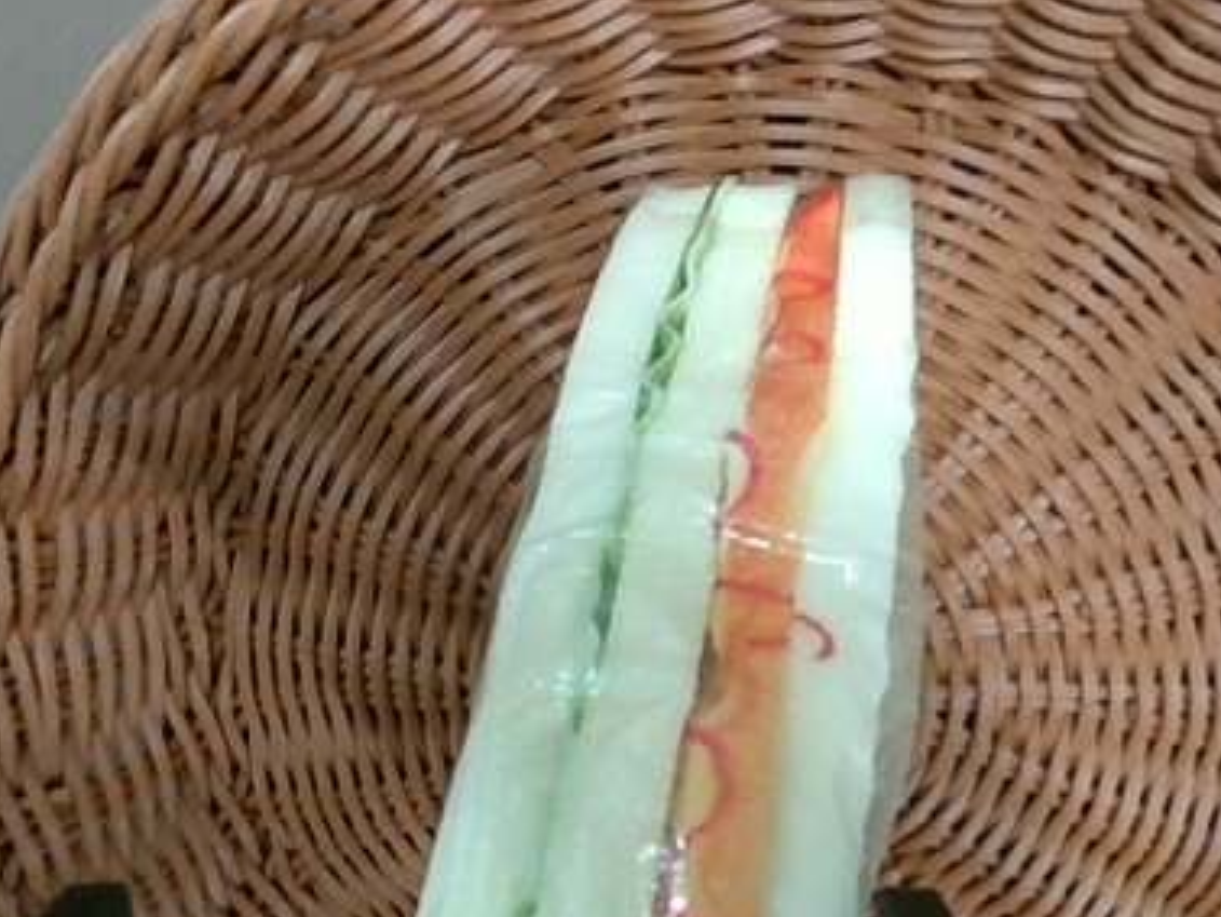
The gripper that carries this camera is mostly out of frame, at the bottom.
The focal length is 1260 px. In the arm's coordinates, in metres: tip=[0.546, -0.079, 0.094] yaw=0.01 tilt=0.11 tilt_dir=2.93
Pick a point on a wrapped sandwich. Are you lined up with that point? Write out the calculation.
Wrapped sandwich: pixel (684, 714)
Where the gripper would land: (514, 905)
Error right in the picture ≈ 0.022 m
Error up in the picture ≈ 0.030 m
Picture right, in the arm's axes = (cos(yaw), sin(yaw)) = (cos(0.01), sin(0.01)) = (1.000, 0.010)
Picture up, in the arm's axes = (-sin(yaw), cos(yaw)) = (-0.010, 1.000)
Move = error right × picture right + error up × picture up = 0.022 × (1.000, 0.010) + 0.030 × (-0.010, 1.000) = (0.022, 0.030) m
New position = tip + move = (0.546, -0.079) + (0.022, 0.030) = (0.568, -0.049) m
Length of the move = √(0.022² + 0.030²) = 0.037 m
Lined up (within 0.02 m)? 0.037 ≥ 0.02, so no
